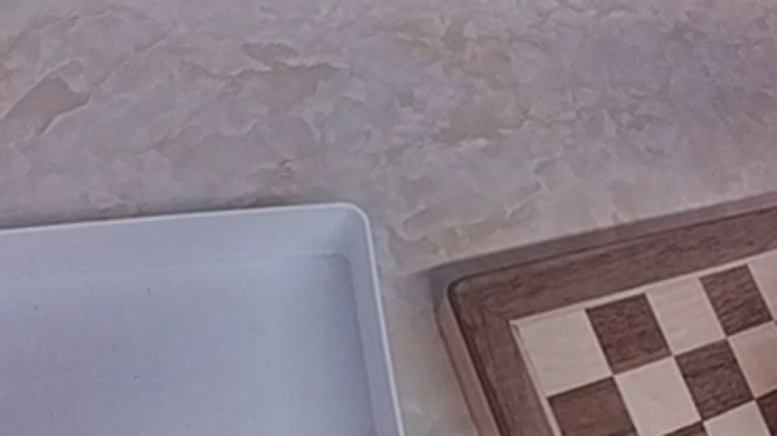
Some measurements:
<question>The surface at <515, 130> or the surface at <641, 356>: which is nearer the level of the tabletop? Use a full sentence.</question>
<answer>The one that's lower is the surface at <515, 130>.</answer>
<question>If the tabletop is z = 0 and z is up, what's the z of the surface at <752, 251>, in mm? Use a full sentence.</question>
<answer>Measured up from the tabletop, the surface at <752, 251> is at 25 millimetres.</answer>
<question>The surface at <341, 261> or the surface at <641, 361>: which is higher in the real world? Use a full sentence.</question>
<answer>The one that's higher is the surface at <641, 361>.</answer>
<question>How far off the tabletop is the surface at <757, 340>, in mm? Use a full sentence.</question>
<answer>Measured up from the tabletop, the surface at <757, 340> is at 25 millimetres.</answer>
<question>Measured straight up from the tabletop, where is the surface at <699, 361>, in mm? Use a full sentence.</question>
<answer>The surface at <699, 361> is 25 millimetres above the tabletop.</answer>
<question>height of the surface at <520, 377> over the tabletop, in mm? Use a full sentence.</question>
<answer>The surface at <520, 377> is 25 millimetres above the tabletop.</answer>
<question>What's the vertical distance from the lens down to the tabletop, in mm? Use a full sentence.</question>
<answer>The camera is 280 millimetres above the tabletop.</answer>
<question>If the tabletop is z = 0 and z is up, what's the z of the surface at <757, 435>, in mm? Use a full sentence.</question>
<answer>The surface at <757, 435> is 26 millimetres above the tabletop.</answer>
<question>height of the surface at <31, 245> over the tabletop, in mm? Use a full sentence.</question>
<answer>Measured up from the tabletop, the surface at <31, 245> is at 19 millimetres.</answer>
